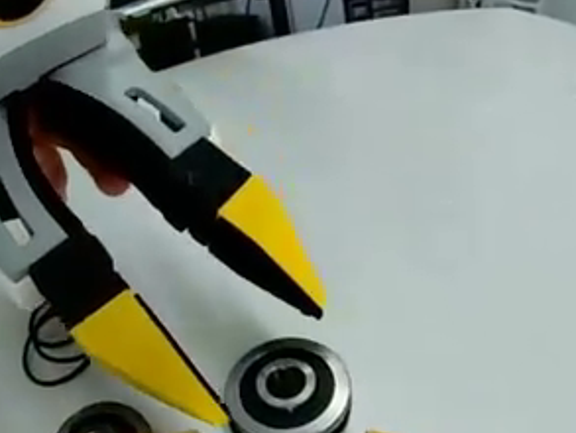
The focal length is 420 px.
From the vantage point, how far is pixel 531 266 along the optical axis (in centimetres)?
18.0

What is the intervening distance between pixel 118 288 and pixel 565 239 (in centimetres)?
21.7

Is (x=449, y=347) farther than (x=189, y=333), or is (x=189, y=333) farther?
(x=189, y=333)

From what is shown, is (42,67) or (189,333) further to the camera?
(189,333)

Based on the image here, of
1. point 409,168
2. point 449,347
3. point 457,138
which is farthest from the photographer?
point 457,138

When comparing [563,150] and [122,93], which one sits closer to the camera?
[122,93]

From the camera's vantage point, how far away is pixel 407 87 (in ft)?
1.30

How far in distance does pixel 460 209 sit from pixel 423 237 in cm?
3.6

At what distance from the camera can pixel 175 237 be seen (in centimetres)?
23.2

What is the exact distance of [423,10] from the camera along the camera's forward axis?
2.06 meters

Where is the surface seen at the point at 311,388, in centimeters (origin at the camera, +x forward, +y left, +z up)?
(12.3, -0.8, -5.4)

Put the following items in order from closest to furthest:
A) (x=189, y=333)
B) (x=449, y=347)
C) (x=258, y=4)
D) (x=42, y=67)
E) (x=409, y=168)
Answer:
(x=42, y=67), (x=449, y=347), (x=189, y=333), (x=409, y=168), (x=258, y=4)

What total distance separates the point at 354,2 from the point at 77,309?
7.135 feet

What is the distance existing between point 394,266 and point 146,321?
12.4cm

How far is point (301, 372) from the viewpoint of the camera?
0.13 m

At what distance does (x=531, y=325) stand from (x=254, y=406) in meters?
0.12

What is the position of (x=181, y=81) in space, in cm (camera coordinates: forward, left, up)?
(50.7, 13.6, 17.5)

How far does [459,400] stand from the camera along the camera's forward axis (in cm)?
13.2

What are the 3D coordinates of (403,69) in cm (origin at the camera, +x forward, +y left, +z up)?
(44.8, -13.4, 17.0)

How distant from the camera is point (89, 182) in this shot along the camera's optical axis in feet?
1.01

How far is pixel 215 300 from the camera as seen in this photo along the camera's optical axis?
0.619 feet

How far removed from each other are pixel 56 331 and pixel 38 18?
15.0cm

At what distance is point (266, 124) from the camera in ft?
1.14
